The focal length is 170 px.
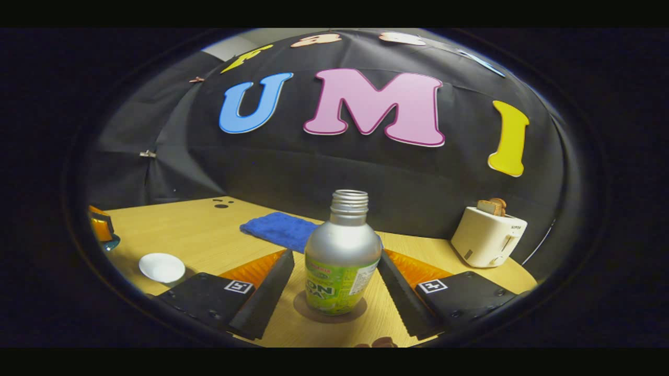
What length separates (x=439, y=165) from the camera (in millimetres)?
367

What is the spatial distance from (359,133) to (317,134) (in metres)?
0.12

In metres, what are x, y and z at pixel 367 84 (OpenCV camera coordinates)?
(0.101, -0.372, 0.352)

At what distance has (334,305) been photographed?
13.9cm

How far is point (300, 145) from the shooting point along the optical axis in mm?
465

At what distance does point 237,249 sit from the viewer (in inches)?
10.50

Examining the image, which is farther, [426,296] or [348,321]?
[348,321]

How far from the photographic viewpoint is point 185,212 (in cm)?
37.8

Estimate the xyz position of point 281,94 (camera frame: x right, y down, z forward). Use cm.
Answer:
(-15.5, -39.8, 42.5)

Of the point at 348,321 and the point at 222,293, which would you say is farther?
the point at 348,321

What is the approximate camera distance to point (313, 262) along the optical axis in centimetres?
12.9

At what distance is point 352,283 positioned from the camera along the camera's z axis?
0.13 meters

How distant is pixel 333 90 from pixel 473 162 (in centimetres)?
44.6

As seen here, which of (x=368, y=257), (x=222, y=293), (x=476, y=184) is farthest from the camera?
(x=476, y=184)

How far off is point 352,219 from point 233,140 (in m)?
0.62

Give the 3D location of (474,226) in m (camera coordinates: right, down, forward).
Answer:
(0.356, 0.062, 0.312)

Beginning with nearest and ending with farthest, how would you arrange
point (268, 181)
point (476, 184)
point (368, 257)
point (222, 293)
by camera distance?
point (222, 293)
point (368, 257)
point (476, 184)
point (268, 181)

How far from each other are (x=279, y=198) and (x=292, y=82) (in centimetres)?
44.1

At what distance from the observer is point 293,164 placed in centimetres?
49.0

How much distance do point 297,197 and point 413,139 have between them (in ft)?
1.26

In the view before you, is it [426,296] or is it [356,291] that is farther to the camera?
[356,291]

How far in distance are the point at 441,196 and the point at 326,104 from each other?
0.42 meters

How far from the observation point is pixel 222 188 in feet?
2.04
